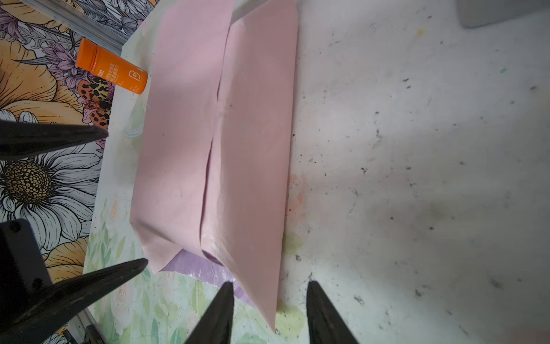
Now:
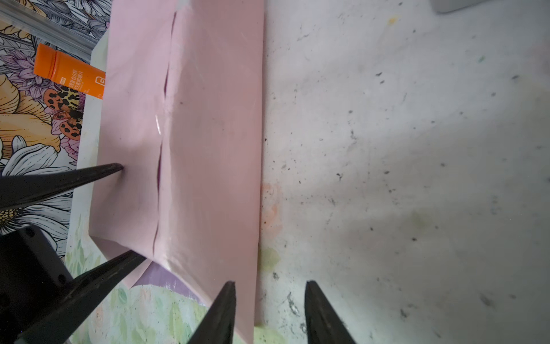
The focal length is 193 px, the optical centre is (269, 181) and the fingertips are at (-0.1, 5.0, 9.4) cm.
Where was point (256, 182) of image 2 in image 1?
[284, 173]
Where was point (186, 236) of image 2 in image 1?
[229, 222]
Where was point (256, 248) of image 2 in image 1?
[281, 232]
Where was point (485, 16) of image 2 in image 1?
[510, 32]
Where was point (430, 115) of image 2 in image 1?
[451, 118]
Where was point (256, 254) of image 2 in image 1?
[281, 239]
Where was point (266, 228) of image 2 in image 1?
[291, 215]
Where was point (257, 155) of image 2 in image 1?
[286, 149]
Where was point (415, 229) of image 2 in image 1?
[432, 219]
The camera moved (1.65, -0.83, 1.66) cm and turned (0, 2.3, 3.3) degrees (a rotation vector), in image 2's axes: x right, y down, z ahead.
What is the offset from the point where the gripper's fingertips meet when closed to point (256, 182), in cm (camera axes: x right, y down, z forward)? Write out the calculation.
In image 1: (284, 173)
Lens distortion: small
Without the rotation = (284, 173) rotated by (0, -2.3, -3.3) degrees = (276, 172)
Disparity in x = 276 - 256 = 20 px
Pixels from centre = 276 - 269 = 7 px
Depth = (focal length · move right - pixels from centre · move ahead) / disparity = (193 · 1.65 - 7 · 1.66) / 20 = (318.45 - 11.62) / 20 = 306.83 / 20 = 15.3 cm
Right of the camera = (x - centre x) · depth / focal length = (256 - 269) · 15.3 / 193 = -1.0 cm
Down from the camera = (y - centre y) · depth / focal length = (182 - 181) · 15.3 / 193 = 0.1 cm
Offset = (right, down, depth) - fingertips = (-1.0, 0.1, 15.3) - (-0.1, 5.0, 9.4) = (-0.9, -4.9, 5.9) cm
Between the fingers? no
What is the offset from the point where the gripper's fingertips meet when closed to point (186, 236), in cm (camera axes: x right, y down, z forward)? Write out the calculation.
In image 1: (229, 222)
Lens distortion: small
Without the rotation = (229, 222) rotated by (0, -2.3, -3.3) degrees = (223, 225)
Disparity in x = 223 - 186 = 37 px
Pixels from centre = 223 - 269 = -46 px
Depth = (focal length · move right - pixels from centre · move ahead) / disparity = (193 · 1.65 - (-46) · 1.66) / 37 = (318.45 - (-76.36)) / 37 = 394.81 / 37 = 10.7 cm
Right of the camera ≈ -4.6 cm
Down from the camera ≈ 2.8 cm
Offset = (right, down, depth) - fingertips = (-4.6, 2.8, 10.7) - (-0.1, 5.0, 9.4) = (-4.5, -2.2, 1.3) cm
Between the fingers? no
